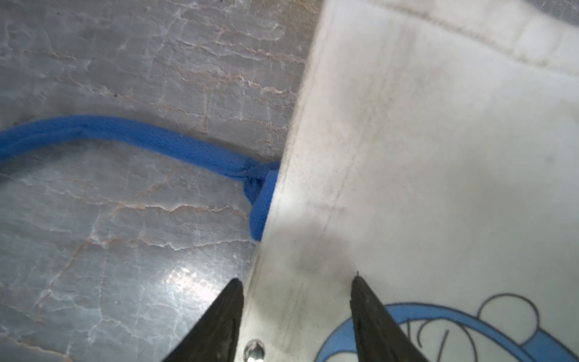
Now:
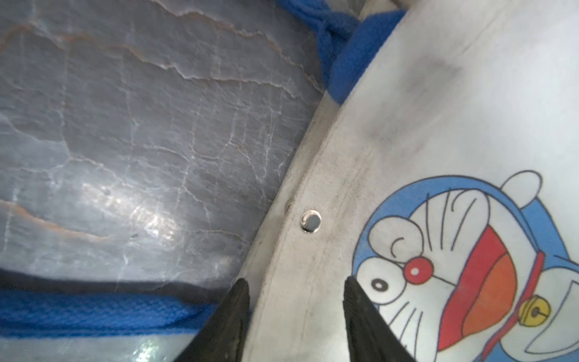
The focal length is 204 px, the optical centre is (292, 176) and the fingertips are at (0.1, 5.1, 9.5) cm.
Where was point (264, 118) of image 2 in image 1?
[235, 268]
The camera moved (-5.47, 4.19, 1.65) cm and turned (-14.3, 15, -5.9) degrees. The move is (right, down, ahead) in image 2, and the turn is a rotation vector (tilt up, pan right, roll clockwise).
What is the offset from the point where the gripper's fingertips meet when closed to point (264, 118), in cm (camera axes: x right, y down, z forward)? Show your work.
Same point in image 1: (235, 268)
Lens distortion: small
Without the rotation = (235, 268) rotated by (14.3, -15, 5.9) degrees = (171, 210)
Disparity in x = 171 - 264 = -93 px
Pixels from centre = 171 - 292 = -121 px
Depth = (focal length · move right - pixels from centre · move ahead) / disparity = (204 · (-5.47) - (-121) · 1.65) / (-93) = (-1115.88 - (-199.65)) / (-93) = -916.23 / (-93) = 9.9 cm
Right of the camera ≈ -1.4 cm
Down from the camera ≈ -2.6 cm
Offset = (right, down, depth) - fingertips = (-1.4, -2.6, 9.9) - (0.1, 5.1, 9.5) = (-1.5, -7.7, 0.4) cm
Would the fingertips close on that exact spot? no
